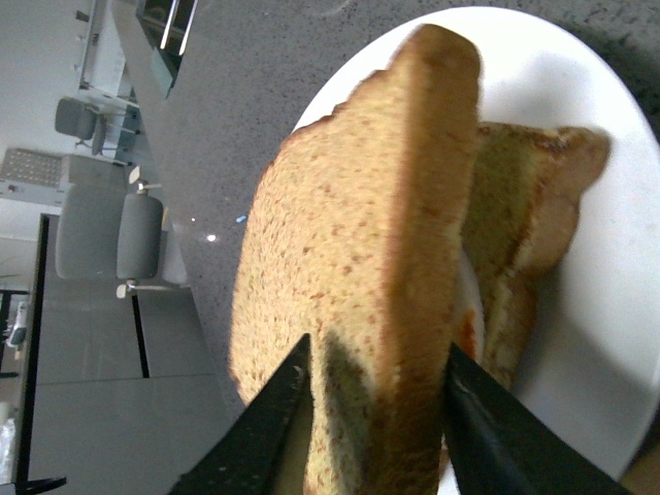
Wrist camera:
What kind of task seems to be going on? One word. Cooking
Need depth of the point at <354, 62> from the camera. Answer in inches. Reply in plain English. Depth: 7.8 in.
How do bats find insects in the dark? Most of them use echolocation, listening for the echoes of their own calls.
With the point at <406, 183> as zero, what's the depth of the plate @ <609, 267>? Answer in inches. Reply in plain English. By about 0.9 in.
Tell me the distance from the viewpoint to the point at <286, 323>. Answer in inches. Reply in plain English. 5.1 in.
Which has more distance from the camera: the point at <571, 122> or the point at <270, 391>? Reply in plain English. It's the point at <571, 122>.
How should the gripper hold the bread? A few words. Gently, without squashing it
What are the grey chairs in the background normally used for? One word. Sitting
